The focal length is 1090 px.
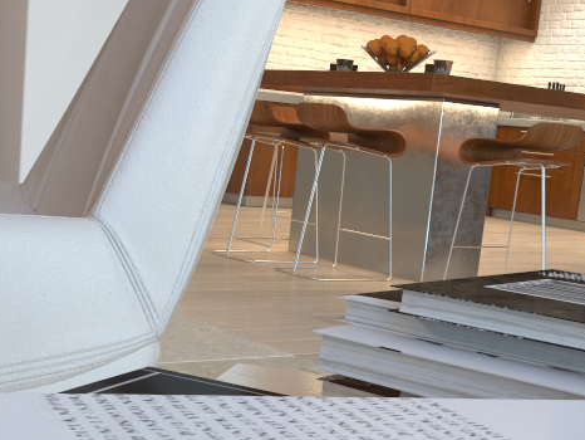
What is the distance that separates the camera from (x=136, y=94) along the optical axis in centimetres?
148

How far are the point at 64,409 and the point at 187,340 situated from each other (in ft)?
9.86

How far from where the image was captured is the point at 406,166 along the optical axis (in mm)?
5226

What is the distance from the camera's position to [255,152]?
347 inches

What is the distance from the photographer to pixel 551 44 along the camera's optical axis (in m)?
10.7

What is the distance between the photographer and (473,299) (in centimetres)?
49

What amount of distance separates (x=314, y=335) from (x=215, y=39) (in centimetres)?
218

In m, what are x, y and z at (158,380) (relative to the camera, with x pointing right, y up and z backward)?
(-0.05, -0.06, -0.38)

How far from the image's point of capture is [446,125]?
5.08 metres

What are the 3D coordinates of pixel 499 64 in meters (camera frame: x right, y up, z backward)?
(2.04, 1.51, -11.20)

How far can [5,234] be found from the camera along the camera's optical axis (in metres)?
1.25

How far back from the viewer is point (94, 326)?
1.33 metres

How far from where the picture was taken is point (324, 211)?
18.7 ft

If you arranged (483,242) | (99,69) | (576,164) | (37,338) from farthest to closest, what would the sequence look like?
(576,164)
(483,242)
(99,69)
(37,338)

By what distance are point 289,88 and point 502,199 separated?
5.03 meters

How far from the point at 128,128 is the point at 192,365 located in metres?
1.57

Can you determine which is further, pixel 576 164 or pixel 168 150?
pixel 576 164

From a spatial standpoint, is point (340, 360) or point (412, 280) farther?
point (412, 280)

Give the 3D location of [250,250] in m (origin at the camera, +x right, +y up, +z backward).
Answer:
(-0.22, -0.16, -5.71)

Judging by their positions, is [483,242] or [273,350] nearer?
[273,350]

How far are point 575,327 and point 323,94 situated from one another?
531 centimetres

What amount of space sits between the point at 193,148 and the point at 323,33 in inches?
337

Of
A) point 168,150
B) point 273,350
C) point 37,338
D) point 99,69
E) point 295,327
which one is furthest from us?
point 295,327
